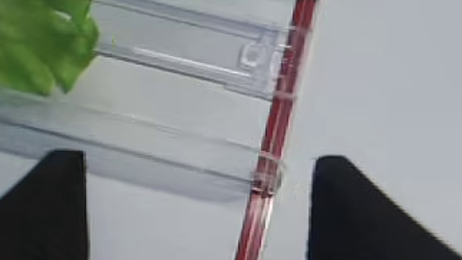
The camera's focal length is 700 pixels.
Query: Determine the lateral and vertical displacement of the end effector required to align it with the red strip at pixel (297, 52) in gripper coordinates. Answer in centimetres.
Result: 4.8 centimetres to the right; 6.7 centimetres down.
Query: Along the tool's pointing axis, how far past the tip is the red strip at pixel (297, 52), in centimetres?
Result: 22.6 centimetres.
